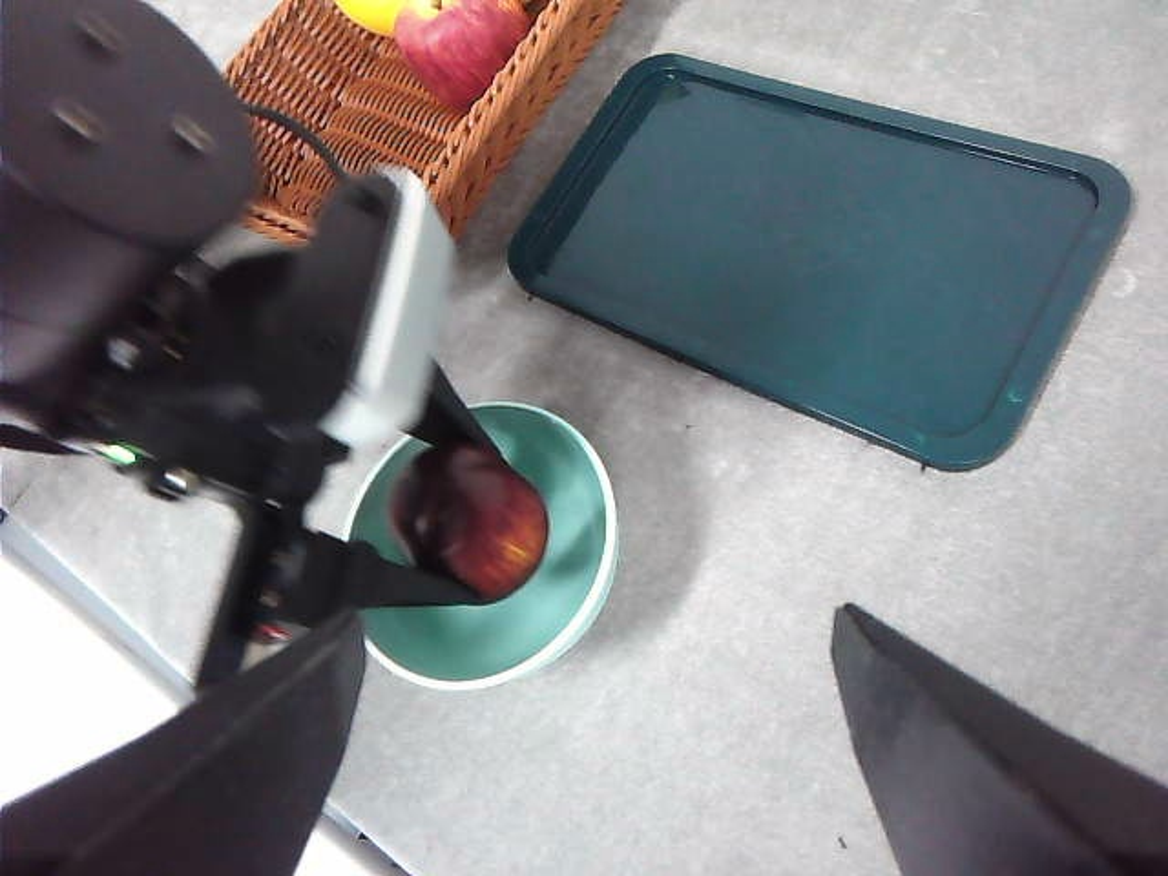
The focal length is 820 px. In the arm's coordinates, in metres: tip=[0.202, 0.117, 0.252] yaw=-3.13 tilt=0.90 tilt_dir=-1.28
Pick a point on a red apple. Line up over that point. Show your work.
Red apple: at (468, 519)
Spot straight below the gripper: (788, 777)
Error right in the image ≈ -0.090 m
Error up in the image ≈ 0.074 m
Image right, in the arm's axes = (cos(yaw), sin(yaw)) = (cos(-3.13), sin(-3.13)) = (-1.000, -0.012)
Image up, in the arm's axes = (-sin(yaw), cos(yaw)) = (0.012, -1.000)
Move = error right × image right + error up × image up = -0.090 × (-1.000, -0.012) + 0.074 × (0.012, -1.000) = (0.091, -0.073) m
Target = tip + move = (0.202, 0.117) + (0.091, -0.073) = (0.293, 0.044) m
Distance to move = √(0.091² + (-0.073)²) = 0.117 m
Lined up already (within 0.02 m)? 0.117 ≥ 0.02, so no
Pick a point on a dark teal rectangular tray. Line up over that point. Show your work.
Dark teal rectangular tray: at (882, 269)
Spot straight below the gripper: (788, 777)
Error right in the image ≈ 0.066 m
Error up in the image ≈ 0.218 m
Image right, in the arm's axes = (cos(yaw), sin(yaw)) = (cos(-3.13), sin(-3.13)) = (-1.000, -0.012)
Image up, in the arm's axes = (-sin(yaw), cos(yaw)) = (0.012, -1.000)
Move = error right × image right + error up × image up = 0.066 × (-1.000, -0.012) + 0.218 × (0.012, -1.000) = (-0.063, -0.219) m
Target = tip + move = (0.202, 0.117) + (-0.063, -0.219) = (0.139, -0.102) m
Distance to move = √((-0.063)² + (-0.219)²) = 0.228 m
Lined up already (within 0.02 m)? 0.228 ≥ 0.02, so no
